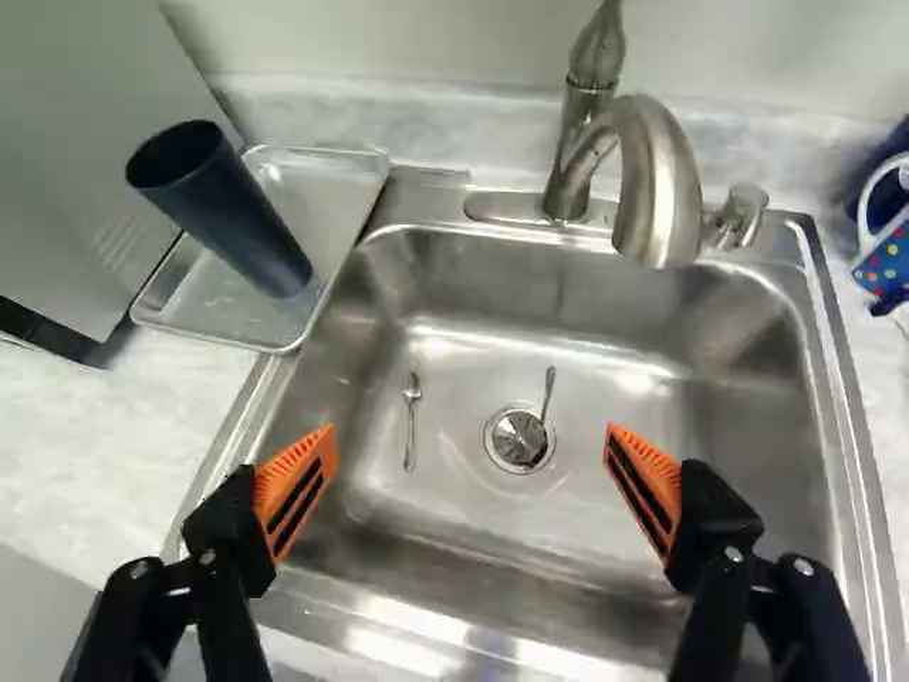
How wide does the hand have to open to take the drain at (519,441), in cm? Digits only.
11
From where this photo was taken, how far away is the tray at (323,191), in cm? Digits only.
50
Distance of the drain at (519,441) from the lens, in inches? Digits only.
22
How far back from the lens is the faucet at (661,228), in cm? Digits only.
19
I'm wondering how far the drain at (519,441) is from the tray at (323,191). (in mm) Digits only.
488
